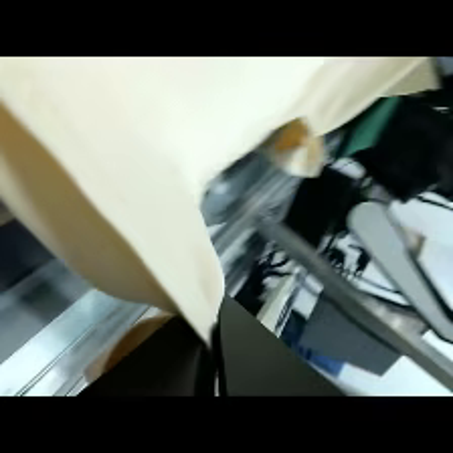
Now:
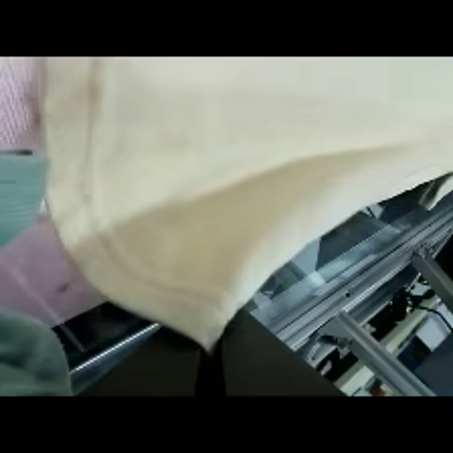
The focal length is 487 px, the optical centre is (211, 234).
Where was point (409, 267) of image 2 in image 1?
[257, 236]
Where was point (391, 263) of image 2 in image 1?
[238, 232]
